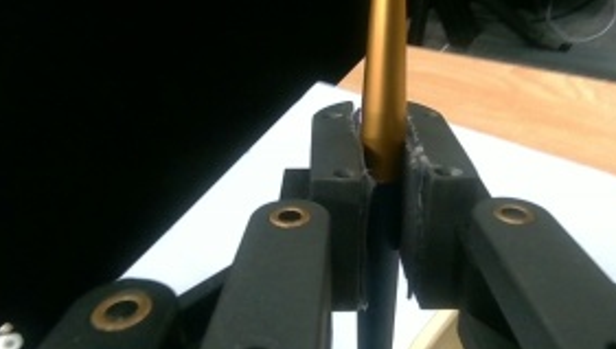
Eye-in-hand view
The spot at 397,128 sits 9.9 cm from the camera.
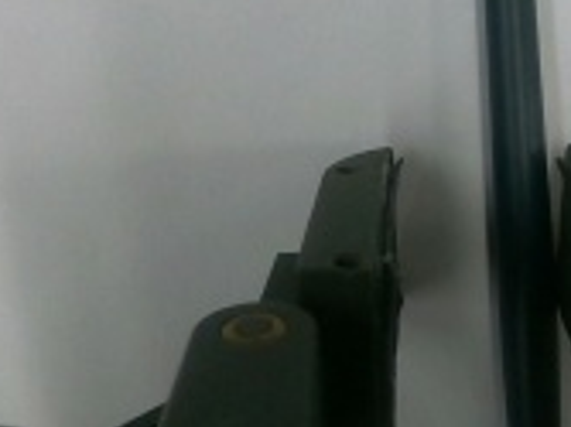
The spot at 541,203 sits 9.1 cm from the camera.
